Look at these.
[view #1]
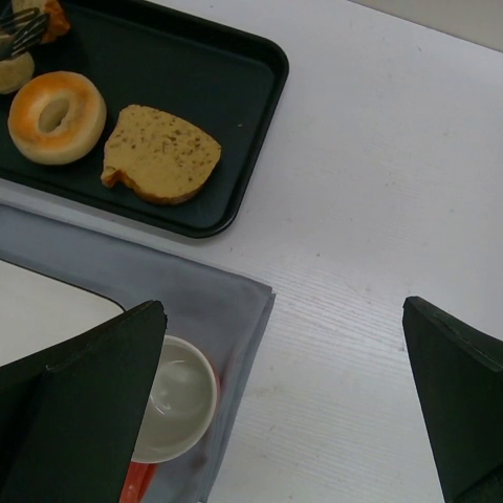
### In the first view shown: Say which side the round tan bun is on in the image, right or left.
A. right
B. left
B

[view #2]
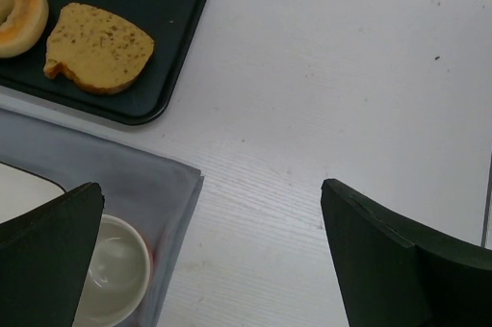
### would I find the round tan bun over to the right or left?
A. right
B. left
B

